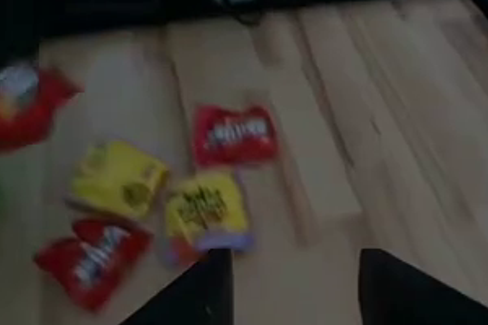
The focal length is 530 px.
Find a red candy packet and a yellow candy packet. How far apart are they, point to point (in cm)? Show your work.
Red candy packet: at (90, 259), depth ≈ 40.9 cm
Yellow candy packet: at (119, 177), depth ≈ 46.5 cm
Offset in the image plane ≈ 6.4 cm
Depth offset = 46.5 - 40.9 = 5.6 cm
Total distance = √(offset in the image plane² + depth offset²) = √(6.4² + 5.6²) = 8.5 cm
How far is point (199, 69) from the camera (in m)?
0.579
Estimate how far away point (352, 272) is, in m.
0.430
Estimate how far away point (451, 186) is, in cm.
48.5
